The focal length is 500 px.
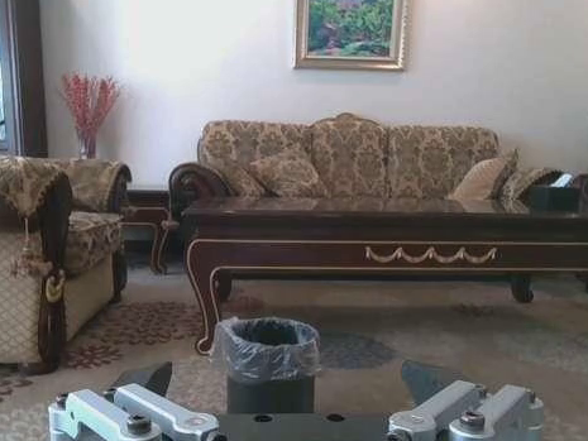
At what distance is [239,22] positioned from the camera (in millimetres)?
3629

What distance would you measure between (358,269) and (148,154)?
7.936ft

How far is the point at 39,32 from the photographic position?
3.468 m

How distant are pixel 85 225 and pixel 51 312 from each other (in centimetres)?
37.0

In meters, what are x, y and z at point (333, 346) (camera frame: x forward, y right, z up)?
(1.828, 0.144, -0.469)

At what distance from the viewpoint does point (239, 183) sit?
295.0 centimetres

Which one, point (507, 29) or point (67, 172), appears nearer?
point (67, 172)

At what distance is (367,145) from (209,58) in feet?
4.242

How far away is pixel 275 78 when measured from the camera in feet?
12.108

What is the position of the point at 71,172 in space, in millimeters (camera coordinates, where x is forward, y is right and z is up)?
(2172, -988, 213)

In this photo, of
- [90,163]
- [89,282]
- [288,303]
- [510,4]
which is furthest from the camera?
[510,4]

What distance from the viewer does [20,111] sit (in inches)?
124.43

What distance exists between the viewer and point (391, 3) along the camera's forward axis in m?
3.696

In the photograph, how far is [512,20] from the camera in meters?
3.803

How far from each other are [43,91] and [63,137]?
339mm

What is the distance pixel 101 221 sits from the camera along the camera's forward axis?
188.3 centimetres

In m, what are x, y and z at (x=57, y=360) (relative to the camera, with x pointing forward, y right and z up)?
(1.536, -0.764, -0.453)

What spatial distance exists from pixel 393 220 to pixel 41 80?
2.936 meters

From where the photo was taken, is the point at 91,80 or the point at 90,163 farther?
the point at 91,80

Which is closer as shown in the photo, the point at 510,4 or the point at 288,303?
the point at 288,303

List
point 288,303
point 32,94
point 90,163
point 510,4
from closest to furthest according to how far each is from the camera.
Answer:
point 90,163 → point 288,303 → point 32,94 → point 510,4

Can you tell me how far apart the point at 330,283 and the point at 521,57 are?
7.723 feet

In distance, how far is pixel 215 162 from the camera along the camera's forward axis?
297.2 centimetres
